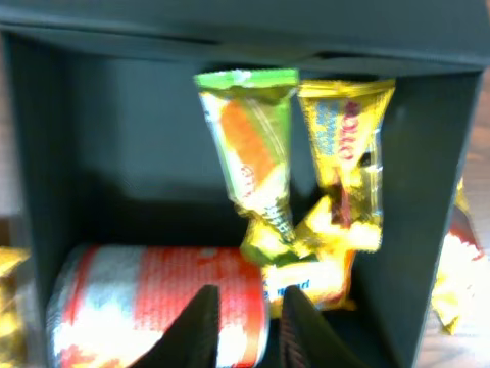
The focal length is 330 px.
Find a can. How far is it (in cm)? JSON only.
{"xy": [127, 286], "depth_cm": 16.4}
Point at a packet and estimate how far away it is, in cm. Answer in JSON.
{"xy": [244, 95], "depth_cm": 18.4}
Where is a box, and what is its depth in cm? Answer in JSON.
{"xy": [119, 172], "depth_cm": 20.5}
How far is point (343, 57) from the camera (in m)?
0.14
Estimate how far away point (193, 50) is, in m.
0.14
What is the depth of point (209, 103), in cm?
18.7
